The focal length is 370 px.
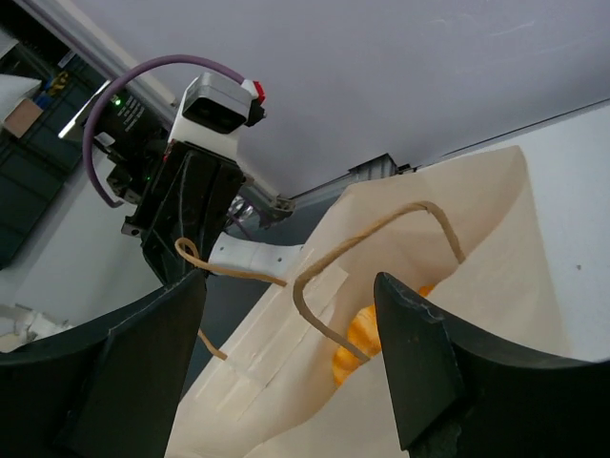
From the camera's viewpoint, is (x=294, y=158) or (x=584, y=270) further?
(x=294, y=158)

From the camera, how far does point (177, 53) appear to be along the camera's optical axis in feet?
2.117

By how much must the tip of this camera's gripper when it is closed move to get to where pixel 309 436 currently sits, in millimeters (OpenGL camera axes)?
(9, -97, -60)

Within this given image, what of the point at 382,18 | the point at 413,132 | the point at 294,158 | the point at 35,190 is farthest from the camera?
the point at 35,190

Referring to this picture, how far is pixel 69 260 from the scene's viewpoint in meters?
2.103

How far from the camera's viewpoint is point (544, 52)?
54.4cm

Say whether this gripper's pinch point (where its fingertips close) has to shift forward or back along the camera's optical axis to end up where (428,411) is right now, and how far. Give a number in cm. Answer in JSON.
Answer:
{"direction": "back", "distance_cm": 6.5}

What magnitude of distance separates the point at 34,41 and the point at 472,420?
92.5 cm

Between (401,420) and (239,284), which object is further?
(239,284)

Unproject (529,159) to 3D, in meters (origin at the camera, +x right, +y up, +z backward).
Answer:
(0.346, 0.116, -0.571)

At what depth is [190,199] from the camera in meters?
0.294

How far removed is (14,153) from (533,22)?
2396mm

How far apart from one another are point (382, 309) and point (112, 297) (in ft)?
8.065

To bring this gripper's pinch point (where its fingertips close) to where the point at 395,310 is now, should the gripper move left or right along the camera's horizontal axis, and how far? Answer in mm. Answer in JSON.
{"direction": "right", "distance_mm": 34}

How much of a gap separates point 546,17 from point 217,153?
0.502 meters

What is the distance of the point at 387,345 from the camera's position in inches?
4.89

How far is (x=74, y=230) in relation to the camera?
2.166 meters

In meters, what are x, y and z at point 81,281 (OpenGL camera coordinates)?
(-1.289, -0.272, -2.131)

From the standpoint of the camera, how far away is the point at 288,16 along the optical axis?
1.851ft

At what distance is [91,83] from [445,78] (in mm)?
2597

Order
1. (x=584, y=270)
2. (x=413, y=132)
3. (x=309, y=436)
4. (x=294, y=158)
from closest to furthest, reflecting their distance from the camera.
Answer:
(x=309, y=436) → (x=584, y=270) → (x=413, y=132) → (x=294, y=158)

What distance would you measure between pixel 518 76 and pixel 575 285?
0.339 metres

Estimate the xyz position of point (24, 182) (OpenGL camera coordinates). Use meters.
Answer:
(-1.517, 0.280, -1.991)

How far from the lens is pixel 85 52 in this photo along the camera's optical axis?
2.027 ft

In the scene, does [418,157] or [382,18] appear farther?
[418,157]

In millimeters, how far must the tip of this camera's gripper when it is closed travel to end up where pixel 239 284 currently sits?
736

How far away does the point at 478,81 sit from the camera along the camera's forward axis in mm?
597
